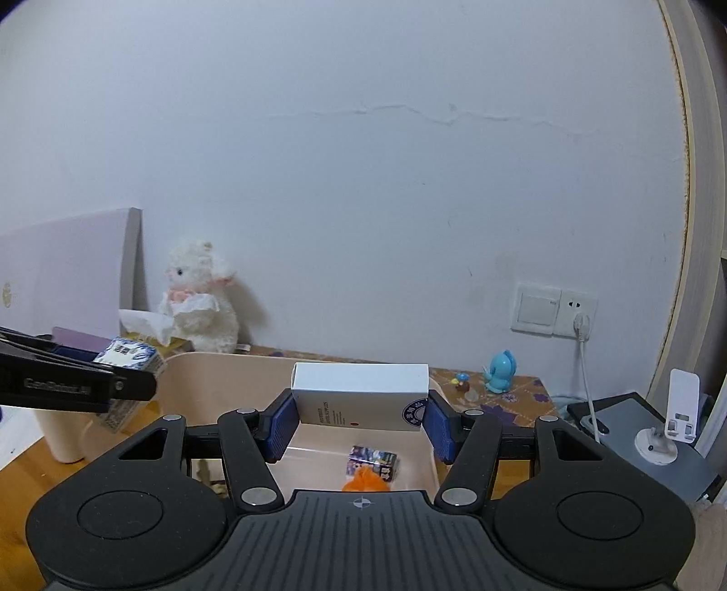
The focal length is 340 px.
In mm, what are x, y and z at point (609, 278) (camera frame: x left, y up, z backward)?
(-442, 72, -490)

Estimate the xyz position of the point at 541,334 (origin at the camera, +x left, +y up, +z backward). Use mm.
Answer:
(-317, -28, -543)

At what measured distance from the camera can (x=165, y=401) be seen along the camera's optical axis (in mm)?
304

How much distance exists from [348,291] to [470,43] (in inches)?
19.26

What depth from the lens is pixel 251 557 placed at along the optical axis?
0.132 feet

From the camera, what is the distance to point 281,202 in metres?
0.545

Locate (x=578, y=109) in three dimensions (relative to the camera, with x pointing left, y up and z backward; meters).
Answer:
(-0.366, 0.355, -0.408)

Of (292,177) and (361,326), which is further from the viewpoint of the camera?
(361,326)

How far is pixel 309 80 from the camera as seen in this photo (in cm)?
46.8

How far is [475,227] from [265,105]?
417mm

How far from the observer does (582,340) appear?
50.7 cm

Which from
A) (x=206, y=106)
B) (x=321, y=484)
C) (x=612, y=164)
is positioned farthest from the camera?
(x=206, y=106)

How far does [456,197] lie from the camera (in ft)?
1.639

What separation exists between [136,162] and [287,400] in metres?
0.732

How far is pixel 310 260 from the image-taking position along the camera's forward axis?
1.871ft

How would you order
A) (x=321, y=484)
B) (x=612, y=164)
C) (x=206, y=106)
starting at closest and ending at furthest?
(x=321, y=484)
(x=612, y=164)
(x=206, y=106)

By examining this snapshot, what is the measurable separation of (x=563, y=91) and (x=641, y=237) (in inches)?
11.62

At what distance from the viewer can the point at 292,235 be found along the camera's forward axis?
56.1cm

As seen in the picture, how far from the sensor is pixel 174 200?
571 mm

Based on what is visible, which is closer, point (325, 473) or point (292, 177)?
point (325, 473)

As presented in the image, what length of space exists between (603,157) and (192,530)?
26.10 inches

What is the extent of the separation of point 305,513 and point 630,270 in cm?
66.7
